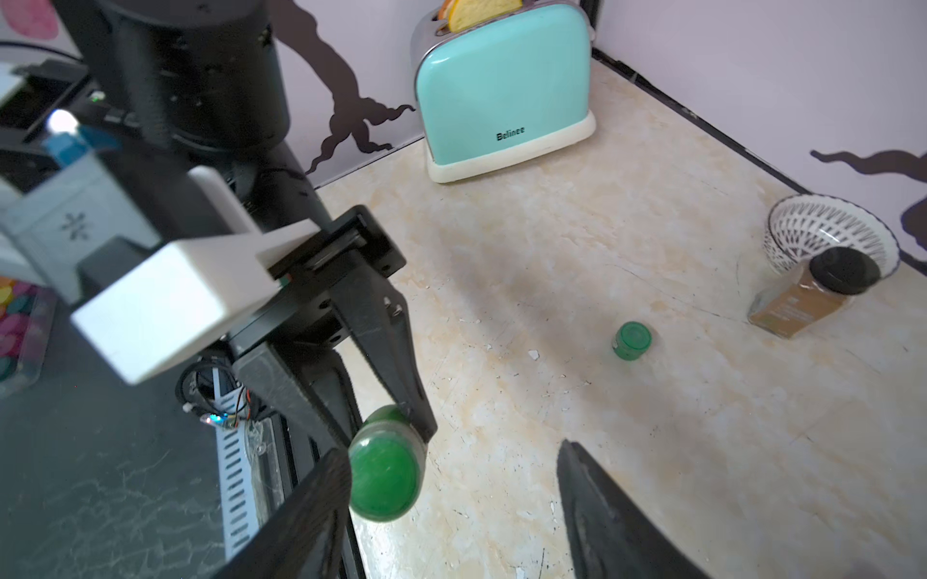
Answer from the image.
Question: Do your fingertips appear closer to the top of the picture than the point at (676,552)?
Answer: Yes

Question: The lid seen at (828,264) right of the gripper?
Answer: Yes

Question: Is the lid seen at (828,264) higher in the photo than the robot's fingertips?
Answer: Yes

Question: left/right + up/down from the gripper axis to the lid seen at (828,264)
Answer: 348 millimetres right, 36 millimetres down

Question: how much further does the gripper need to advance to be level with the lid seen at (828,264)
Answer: 215 millimetres

